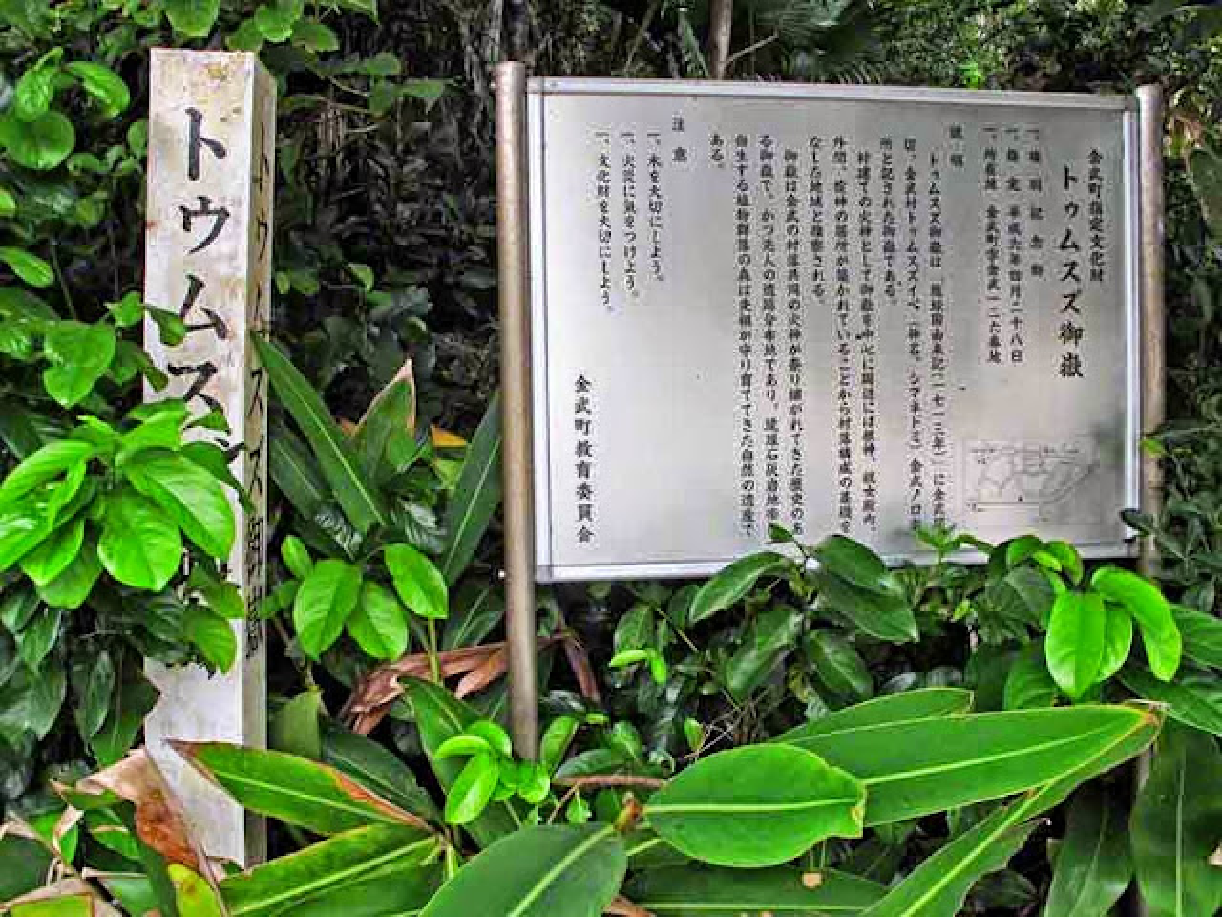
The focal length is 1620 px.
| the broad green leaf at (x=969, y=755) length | 0.59 m |
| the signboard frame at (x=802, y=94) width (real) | 1.18 m |
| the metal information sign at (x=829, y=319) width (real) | 1.18 m |
